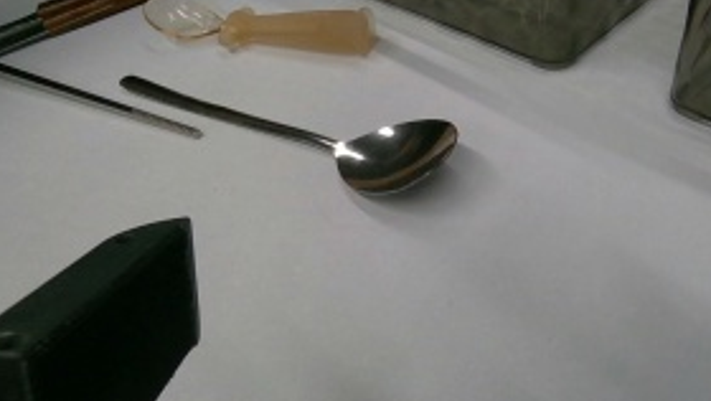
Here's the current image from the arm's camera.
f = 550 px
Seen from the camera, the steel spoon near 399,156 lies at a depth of 18 cm.
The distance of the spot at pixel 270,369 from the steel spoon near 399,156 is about 8 cm.
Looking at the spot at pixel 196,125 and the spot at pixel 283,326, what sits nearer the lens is the spot at pixel 283,326.
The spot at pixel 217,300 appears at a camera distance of 18 cm.
